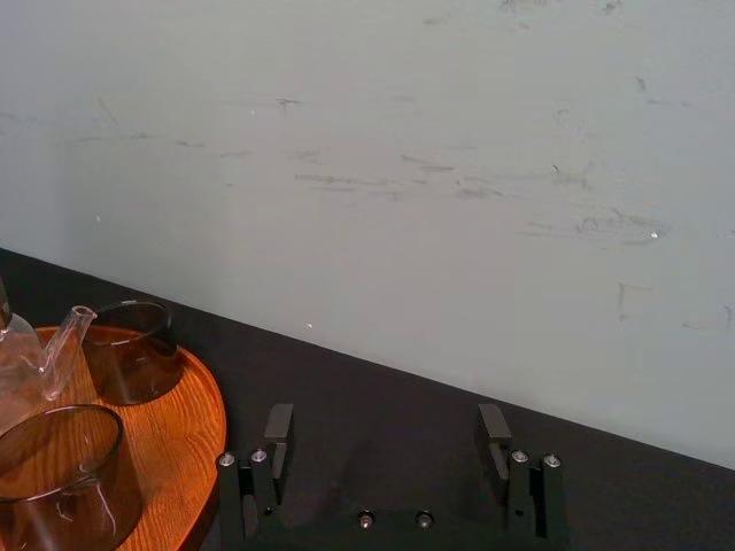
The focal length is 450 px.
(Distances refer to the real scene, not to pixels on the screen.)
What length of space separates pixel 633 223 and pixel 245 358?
0.34m

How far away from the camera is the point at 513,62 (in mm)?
293

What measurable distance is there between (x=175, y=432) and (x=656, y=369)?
0.36 meters

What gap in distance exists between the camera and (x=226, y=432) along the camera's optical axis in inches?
12.79

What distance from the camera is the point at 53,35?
460 millimetres

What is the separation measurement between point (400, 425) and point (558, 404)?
0.13m

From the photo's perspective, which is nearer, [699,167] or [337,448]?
[699,167]

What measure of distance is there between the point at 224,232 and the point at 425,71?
254 millimetres

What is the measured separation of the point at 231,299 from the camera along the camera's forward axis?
492 millimetres

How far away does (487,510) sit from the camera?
28.4 centimetres

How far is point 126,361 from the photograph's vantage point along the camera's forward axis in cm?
34.1

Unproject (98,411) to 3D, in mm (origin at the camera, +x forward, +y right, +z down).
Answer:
(262, -159, 76)

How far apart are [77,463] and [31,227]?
0.49 m

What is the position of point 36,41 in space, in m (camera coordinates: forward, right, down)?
(0.475, -0.353, -0.255)

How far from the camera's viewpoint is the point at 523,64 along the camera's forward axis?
0.29m

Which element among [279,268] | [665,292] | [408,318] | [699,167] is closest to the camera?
[699,167]

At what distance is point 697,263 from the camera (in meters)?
0.29

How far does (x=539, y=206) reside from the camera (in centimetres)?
32.0

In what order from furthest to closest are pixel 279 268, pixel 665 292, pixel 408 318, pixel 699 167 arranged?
pixel 279 268
pixel 408 318
pixel 665 292
pixel 699 167

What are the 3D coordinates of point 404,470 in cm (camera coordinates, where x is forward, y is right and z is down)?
(31.3, 2.4, 13.0)

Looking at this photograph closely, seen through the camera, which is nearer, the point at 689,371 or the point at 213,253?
the point at 689,371

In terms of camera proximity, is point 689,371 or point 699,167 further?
point 689,371

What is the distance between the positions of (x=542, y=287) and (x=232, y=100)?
0.995 feet
